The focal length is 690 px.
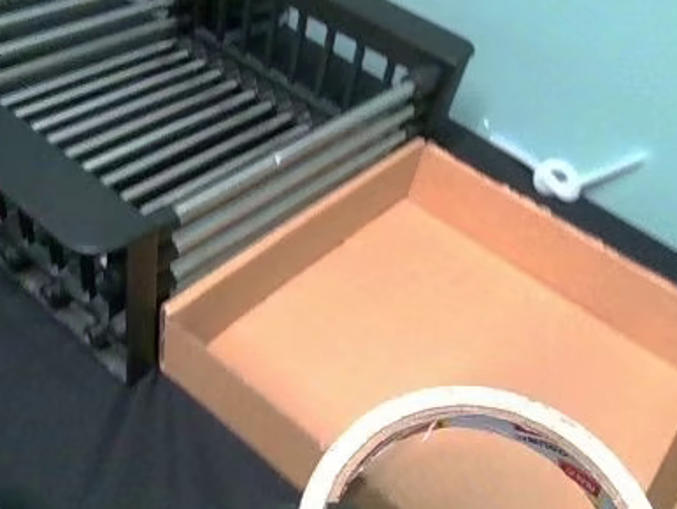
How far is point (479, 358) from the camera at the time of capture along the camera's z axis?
34.2 cm

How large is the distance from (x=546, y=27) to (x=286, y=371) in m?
0.28

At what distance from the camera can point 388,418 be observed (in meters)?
0.18

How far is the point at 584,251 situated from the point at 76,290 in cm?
25.6

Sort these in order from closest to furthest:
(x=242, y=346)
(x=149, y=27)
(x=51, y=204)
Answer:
(x=51, y=204), (x=242, y=346), (x=149, y=27)

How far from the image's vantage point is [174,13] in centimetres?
48.1

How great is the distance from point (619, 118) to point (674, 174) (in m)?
0.05

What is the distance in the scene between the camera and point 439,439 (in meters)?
0.30

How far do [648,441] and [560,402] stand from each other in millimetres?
42

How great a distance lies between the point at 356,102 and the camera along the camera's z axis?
0.44m

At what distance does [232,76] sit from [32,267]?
8.37 inches

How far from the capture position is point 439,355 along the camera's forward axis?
33.8 cm

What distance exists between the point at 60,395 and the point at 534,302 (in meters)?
0.25

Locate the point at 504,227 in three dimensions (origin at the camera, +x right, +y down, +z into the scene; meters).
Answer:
(0.092, -0.014, 0.395)

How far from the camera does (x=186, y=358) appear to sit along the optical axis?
0.28 m

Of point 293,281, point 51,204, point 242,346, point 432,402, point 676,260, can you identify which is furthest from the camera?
point 676,260

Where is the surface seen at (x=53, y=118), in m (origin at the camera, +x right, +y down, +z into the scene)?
(-0.168, -0.080, 0.401)

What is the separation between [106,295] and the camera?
0.29 meters

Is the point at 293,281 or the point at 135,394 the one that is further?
the point at 293,281

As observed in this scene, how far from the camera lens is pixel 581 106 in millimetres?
448

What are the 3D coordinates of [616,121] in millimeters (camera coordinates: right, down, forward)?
(167, -79, 436)

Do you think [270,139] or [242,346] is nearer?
[242,346]
